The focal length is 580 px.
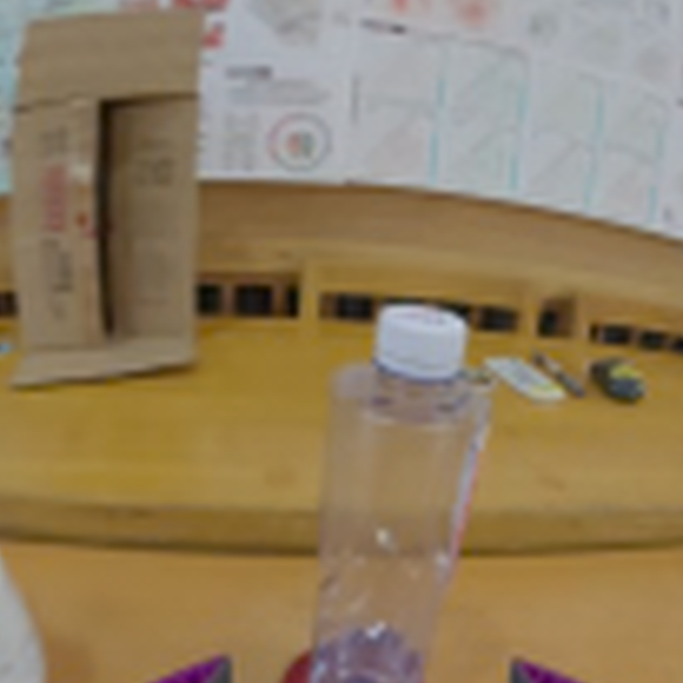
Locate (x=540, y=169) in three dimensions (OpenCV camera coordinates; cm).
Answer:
(28.9, -26.8, 80.7)

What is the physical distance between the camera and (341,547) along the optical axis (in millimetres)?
222

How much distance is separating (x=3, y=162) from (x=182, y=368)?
18.97 inches

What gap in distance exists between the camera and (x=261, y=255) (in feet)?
2.77

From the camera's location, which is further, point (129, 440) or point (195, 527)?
point (129, 440)

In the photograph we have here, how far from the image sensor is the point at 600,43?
0.74 metres

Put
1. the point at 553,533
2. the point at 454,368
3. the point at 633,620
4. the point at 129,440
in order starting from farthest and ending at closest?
the point at 129,440 > the point at 553,533 > the point at 633,620 > the point at 454,368

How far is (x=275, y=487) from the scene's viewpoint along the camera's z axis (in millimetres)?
424

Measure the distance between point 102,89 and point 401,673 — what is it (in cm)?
62.2

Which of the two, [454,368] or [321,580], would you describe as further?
[321,580]

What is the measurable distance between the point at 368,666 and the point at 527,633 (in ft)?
0.57

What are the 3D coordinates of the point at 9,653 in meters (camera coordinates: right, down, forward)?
(-0.175, 0.149, 0.229)

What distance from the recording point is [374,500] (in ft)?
0.68

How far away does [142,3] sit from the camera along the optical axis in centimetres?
69.0

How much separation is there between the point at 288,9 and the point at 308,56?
7.9cm

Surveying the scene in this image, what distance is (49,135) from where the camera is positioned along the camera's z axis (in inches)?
21.81

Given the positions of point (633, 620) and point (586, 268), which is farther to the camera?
point (586, 268)

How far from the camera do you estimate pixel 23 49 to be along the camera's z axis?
1.682 ft

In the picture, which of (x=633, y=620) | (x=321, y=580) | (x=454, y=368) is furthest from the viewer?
(x=633, y=620)

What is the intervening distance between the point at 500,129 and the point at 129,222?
52.0 centimetres

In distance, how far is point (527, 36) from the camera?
0.74m

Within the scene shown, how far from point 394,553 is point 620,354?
0.75 meters

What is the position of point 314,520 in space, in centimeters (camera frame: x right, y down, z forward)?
(-2.0, 12.8, 40.6)
